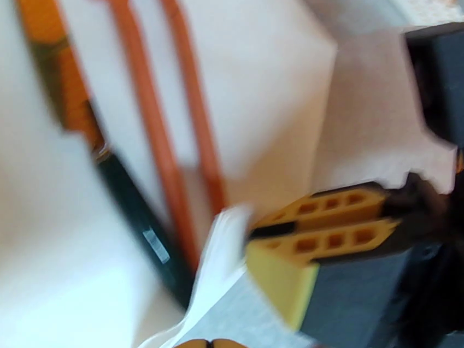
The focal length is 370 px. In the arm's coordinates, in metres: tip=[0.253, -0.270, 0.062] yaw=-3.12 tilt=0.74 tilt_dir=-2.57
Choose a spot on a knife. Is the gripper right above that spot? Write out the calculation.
Knife: pixel (47, 35)
Going straight down, the gripper lands at: (97, 275)
Gap right in the picture ≈ -0.019 m
Gap up in the picture ≈ 0.086 m
Picture right, in the arm's axes = (cos(yaw), sin(yaw)) = (cos(-3.12), sin(-3.12)) = (-1.000, -0.022)
Picture up, in the arm's axes = (-sin(yaw), cos(yaw)) = (0.022, -1.000)
Move = gap right × picture right + gap up × picture up = -0.019 × (-1.000, -0.022) + 0.086 × (0.022, -1.000) = (0.021, -0.086) m
New position = tip + move = (0.253, -0.270) + (0.021, -0.086) = (0.274, -0.356) m
Distance to move = √(0.021² + (-0.086)²) = 0.089 m
Lined up (within 0.02 m)? 0.089 ≥ 0.02, so no
